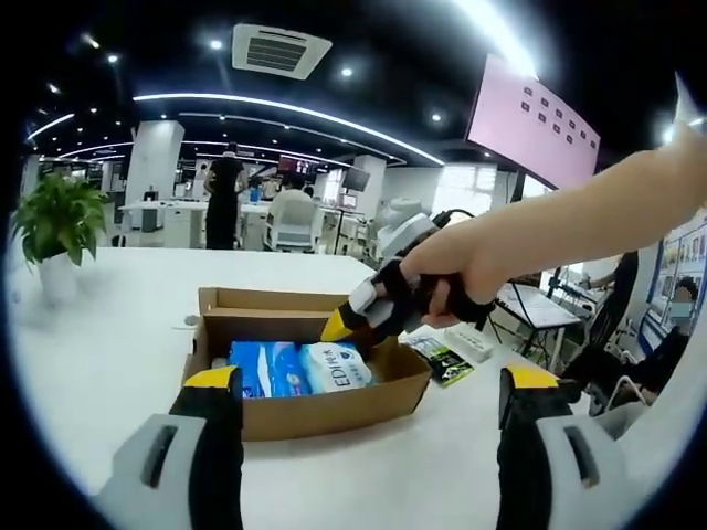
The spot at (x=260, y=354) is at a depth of 0.280 metres.
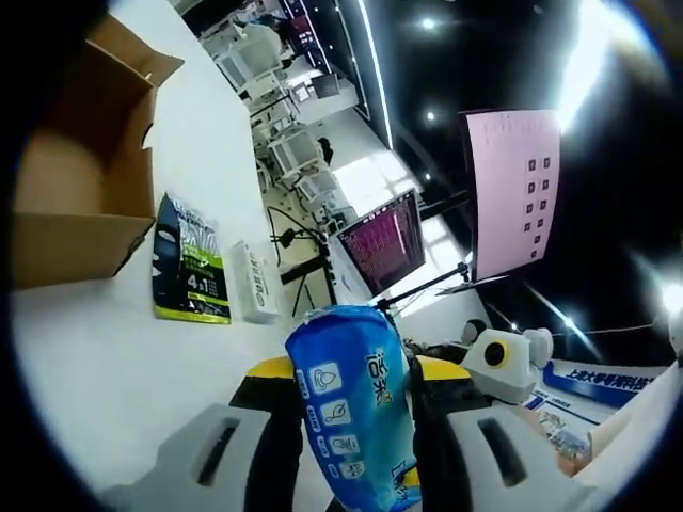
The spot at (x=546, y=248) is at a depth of 0.656 metres.
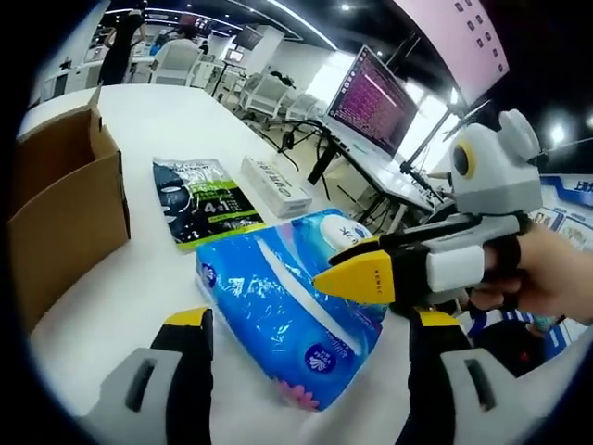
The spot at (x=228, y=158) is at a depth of 0.316 metres.
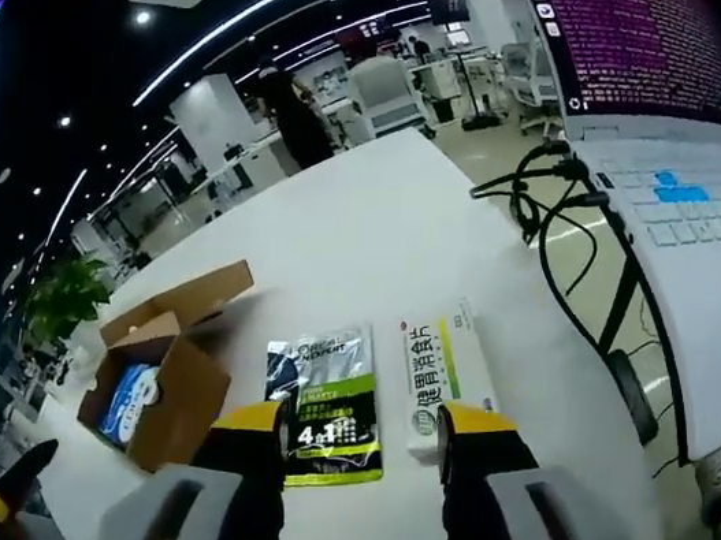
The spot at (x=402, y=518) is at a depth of 0.137 metres.
